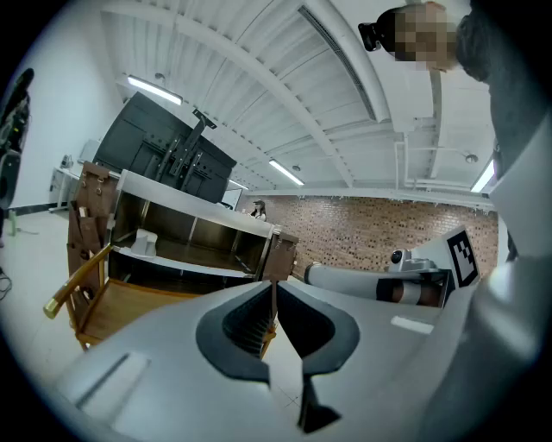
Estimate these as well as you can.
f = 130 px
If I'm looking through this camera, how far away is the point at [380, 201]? approximately 248.2 centimetres
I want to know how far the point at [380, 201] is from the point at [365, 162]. approximately 97.5 centimetres
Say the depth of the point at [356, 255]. approximately 258.9 centimetres
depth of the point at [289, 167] approximately 357.5 centimetres
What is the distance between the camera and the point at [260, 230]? approximately 67.3 centimetres
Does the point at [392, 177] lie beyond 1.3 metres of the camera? yes
